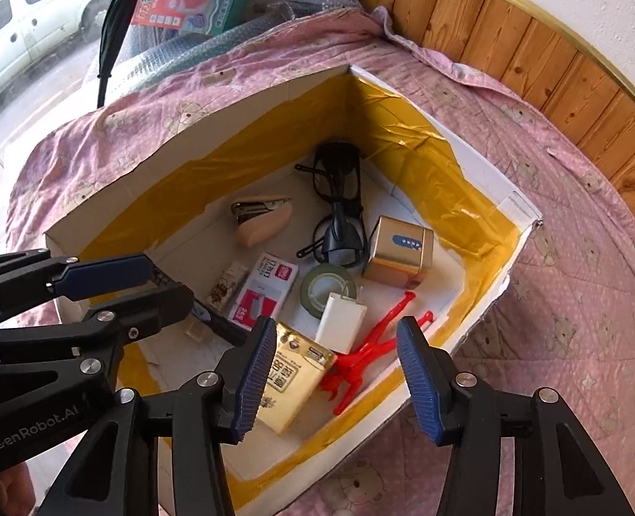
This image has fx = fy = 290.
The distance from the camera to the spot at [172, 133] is 328 mm.
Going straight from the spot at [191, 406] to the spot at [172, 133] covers 368 mm.
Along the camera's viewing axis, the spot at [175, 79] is 380 mm out.
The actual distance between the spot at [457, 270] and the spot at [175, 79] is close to 505 mm.
